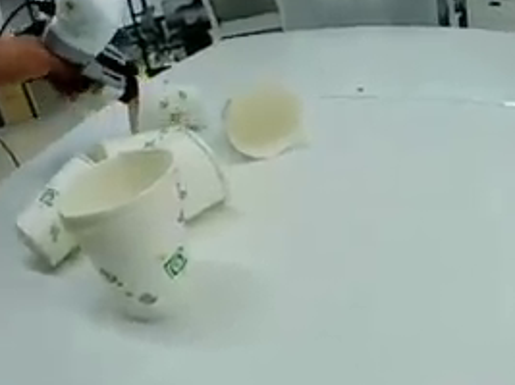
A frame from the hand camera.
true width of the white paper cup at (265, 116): 0.076 m.
